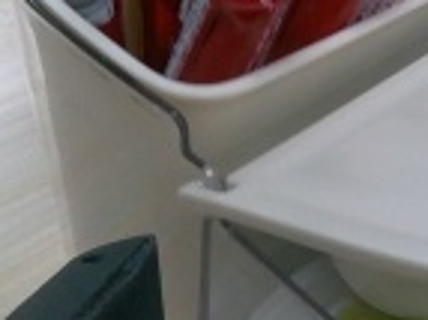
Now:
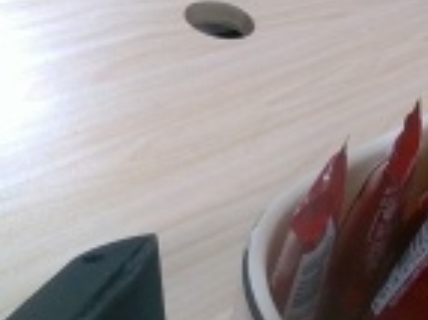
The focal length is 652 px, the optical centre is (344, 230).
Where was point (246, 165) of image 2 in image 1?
hidden
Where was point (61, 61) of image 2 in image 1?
out of view
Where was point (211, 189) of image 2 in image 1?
hidden
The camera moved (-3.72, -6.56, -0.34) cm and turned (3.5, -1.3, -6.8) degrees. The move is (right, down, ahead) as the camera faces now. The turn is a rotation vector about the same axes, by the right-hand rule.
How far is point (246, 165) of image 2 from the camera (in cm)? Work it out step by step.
Match in image 1: hidden, so can't triangulate
Depth by eye ≈ 36.3 cm
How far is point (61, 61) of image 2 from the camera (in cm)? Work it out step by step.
Match in image 1: out of view, so can't triangulate
Depth by eye ≈ 38.0 cm
